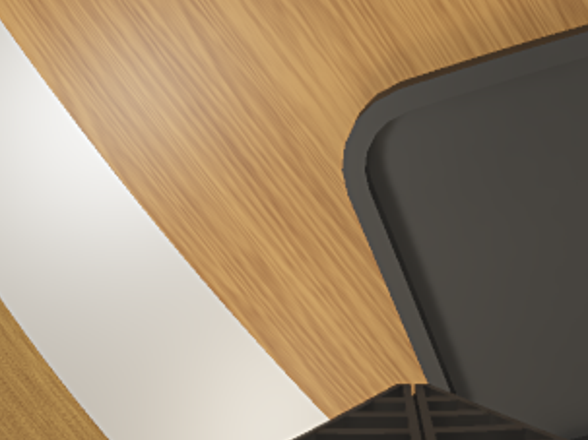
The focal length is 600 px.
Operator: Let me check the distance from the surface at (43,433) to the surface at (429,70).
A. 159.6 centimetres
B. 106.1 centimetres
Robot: A
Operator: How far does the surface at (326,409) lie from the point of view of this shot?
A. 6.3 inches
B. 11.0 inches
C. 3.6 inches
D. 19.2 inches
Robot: B
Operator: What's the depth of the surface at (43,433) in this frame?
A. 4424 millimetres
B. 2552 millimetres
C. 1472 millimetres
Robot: C
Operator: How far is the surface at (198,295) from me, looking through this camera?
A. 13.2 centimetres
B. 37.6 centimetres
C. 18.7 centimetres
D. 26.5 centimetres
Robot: D
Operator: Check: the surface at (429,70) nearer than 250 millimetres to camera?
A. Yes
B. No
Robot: A
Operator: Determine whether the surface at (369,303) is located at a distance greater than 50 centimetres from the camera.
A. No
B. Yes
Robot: A
